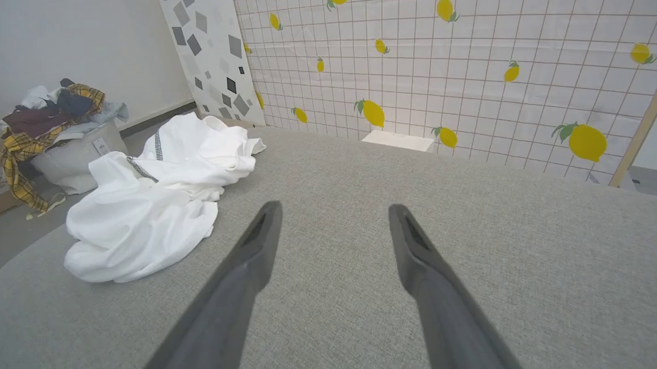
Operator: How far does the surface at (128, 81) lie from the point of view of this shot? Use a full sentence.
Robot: The surface at (128, 81) has a depth from the camera of 162.4 cm.
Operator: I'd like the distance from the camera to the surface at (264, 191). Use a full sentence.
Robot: Seen from the camera, the surface at (264, 191) lies at a depth of 34.0 cm.
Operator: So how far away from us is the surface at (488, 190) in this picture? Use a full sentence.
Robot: Relative to the camera, the surface at (488, 190) sits at a depth of 30.3 cm.
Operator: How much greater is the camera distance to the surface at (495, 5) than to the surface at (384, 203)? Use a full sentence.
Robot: The depth of the surface at (495, 5) exceeds that of the surface at (384, 203) by 33.4 cm.
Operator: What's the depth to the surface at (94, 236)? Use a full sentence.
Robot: Judging by eye, the surface at (94, 236) is 24.5 cm from the camera.
